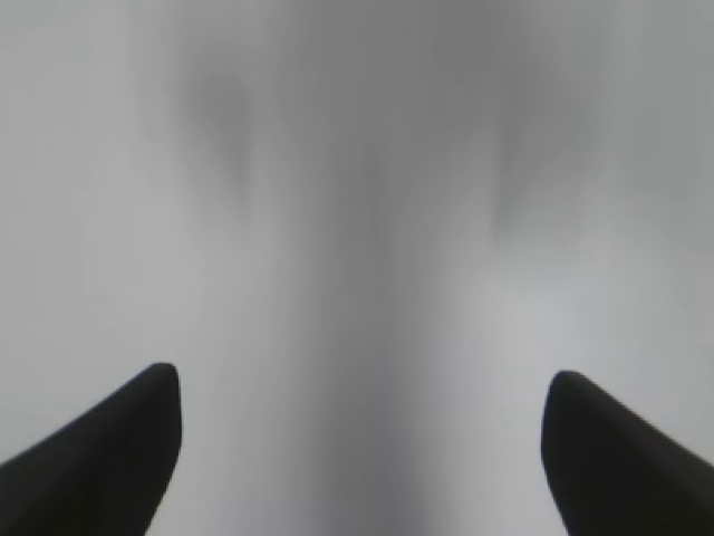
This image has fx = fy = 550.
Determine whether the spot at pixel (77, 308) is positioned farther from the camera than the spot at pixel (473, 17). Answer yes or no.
Yes
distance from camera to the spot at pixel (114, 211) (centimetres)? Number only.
21.1
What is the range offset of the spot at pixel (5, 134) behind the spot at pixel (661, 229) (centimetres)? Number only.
3.6
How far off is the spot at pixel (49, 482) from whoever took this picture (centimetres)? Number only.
7.5
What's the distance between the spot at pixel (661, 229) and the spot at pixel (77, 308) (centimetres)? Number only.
21.7
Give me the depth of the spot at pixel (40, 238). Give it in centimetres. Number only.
21.9
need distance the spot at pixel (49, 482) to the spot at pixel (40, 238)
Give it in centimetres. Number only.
17.1
